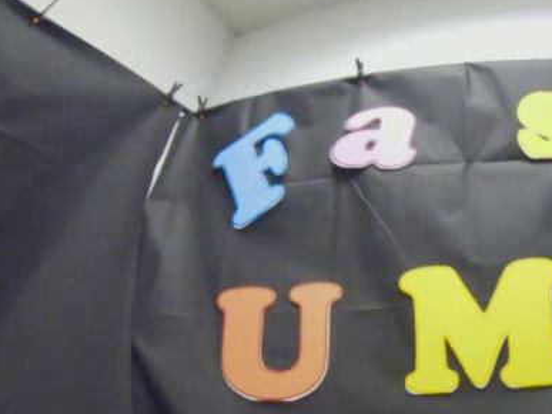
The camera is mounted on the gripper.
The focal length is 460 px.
Query: Can you estimate how far pixel (408, 251) is from pixel (455, 27) in cm?
Result: 97 cm
Query: For this image, determine the depth of pixel (228, 280). Give it in cm.
Result: 118 cm
Query: depth of pixel (328, 310)
Give it in cm.
Result: 103 cm
Query: Which is nearest the camera out of pixel (360, 106) and pixel (422, 289)?
Result: pixel (422, 289)
Query: What's the range from the camera to pixel (455, 27) in cm?
Result: 141 cm
Query: How far off is pixel (367, 100) from whoever took this picture in cm?
Result: 129 cm
Query: Is pixel (408, 251) more distant from the camera than 200 cm?
Result: no
